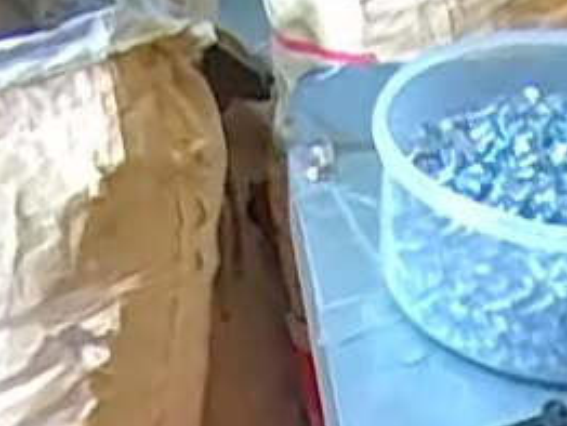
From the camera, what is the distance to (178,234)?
1256mm

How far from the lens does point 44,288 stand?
3.983 ft

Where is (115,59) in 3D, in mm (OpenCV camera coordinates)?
(-142, -131, 1200)

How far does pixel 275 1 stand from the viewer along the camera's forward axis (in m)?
1.415

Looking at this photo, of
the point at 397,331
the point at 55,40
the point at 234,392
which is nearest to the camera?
the point at 397,331

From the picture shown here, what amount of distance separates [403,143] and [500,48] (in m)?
0.070

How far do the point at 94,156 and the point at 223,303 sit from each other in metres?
0.377

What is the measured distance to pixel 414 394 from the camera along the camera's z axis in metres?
0.490

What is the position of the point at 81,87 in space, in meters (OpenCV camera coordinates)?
(-0.170, -0.105, 1.187)

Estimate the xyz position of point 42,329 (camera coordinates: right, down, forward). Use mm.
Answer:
(-209, 101, 1230)

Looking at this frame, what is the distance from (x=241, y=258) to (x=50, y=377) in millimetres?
329

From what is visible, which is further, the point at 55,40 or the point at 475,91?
the point at 55,40

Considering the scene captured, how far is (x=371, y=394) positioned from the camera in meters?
0.494

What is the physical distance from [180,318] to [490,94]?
2.517 ft

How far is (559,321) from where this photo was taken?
0.469m

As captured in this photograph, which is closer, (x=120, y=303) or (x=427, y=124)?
(x=427, y=124)

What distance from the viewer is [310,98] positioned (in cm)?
62.1

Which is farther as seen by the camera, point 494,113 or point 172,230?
point 172,230

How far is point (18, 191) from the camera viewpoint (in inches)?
46.53

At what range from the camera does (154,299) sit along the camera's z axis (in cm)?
126.8

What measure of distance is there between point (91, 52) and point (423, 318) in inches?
30.44

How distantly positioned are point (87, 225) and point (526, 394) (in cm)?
76.2

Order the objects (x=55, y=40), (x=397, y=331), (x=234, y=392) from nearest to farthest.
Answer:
1. (x=397, y=331)
2. (x=55, y=40)
3. (x=234, y=392)
